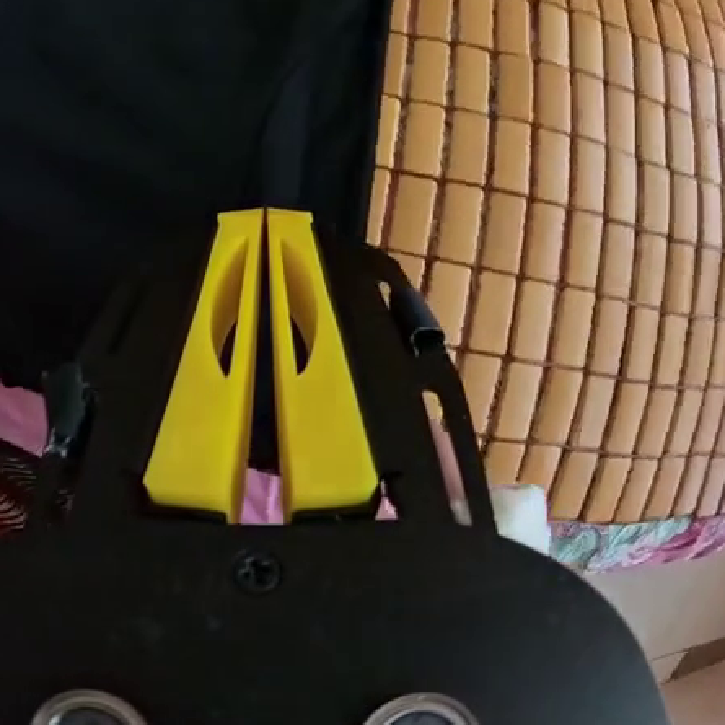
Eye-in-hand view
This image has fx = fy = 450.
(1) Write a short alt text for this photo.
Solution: A black gripper with yellow fingers reaches toward dark fabric beside a tan tiled mat.
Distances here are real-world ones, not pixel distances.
(2) need distance the spot at (663, 186) to the spot at (116, 561)
Spell it out.
Solution: three hundred nine millimetres
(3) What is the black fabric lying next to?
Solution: The black fabric is next to a mat made of tan rectangular tiles.
(4) If you measured from the camera, would the spot at (663, 186) or the point @ (111, 100) be closer?
Solution: the point @ (111, 100)
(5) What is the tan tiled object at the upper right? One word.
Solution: Mat
